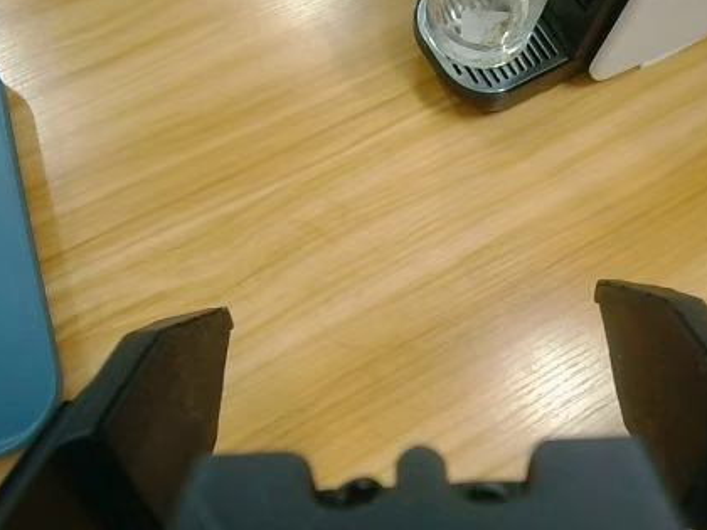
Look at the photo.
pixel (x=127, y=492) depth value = 8 cm
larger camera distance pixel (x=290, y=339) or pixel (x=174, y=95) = pixel (x=174, y=95)
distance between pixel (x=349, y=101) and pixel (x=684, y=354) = 29 cm
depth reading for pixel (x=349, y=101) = 34 cm
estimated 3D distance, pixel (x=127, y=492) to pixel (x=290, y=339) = 20 cm
